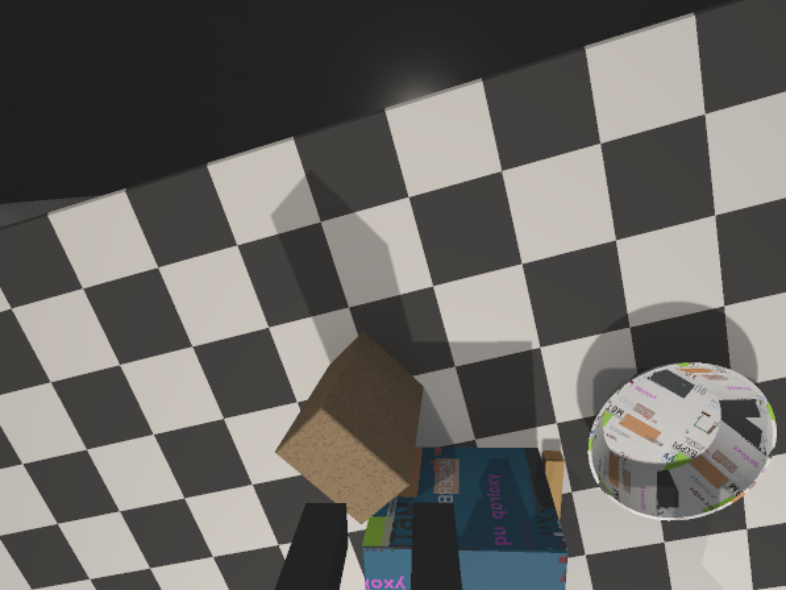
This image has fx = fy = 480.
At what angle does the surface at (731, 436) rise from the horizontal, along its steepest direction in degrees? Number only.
61

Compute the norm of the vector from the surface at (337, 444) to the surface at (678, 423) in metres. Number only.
0.233

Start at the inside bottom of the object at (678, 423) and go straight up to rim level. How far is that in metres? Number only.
0.029

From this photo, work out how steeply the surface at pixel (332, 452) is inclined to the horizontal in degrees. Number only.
0

